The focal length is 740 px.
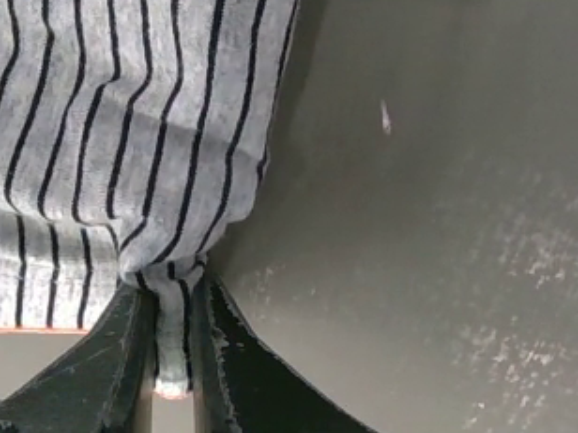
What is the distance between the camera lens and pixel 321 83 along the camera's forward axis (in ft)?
0.39

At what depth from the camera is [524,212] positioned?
12.4 centimetres

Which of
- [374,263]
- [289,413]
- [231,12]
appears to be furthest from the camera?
[374,263]

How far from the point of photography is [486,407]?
6.10 inches

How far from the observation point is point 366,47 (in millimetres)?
113

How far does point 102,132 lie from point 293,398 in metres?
0.06

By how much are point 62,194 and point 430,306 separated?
2.82 inches

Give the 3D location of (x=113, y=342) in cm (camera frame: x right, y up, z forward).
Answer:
(-2.5, -1.8, 10.2)

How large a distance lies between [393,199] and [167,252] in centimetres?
4.1

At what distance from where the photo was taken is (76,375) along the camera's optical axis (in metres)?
0.09

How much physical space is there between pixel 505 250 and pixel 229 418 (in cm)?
6.9

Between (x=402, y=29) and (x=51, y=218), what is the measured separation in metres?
0.07

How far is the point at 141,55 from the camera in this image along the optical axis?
11.8 centimetres

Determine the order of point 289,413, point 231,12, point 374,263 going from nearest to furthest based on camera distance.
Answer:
point 289,413, point 231,12, point 374,263

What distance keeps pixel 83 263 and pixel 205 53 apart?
0.05 m

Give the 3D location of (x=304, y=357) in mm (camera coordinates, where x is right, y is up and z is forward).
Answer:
(3, -30, 160)

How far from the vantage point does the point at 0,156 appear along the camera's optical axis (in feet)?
0.43

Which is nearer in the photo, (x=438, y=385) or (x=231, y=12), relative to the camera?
(x=231, y=12)

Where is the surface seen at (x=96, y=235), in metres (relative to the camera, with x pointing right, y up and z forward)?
(-0.037, -0.004, 0.140)

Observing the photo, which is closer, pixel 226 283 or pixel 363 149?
pixel 363 149

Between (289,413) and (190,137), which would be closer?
(289,413)

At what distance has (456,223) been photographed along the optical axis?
0.423 feet

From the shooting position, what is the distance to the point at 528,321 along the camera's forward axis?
5.44 inches
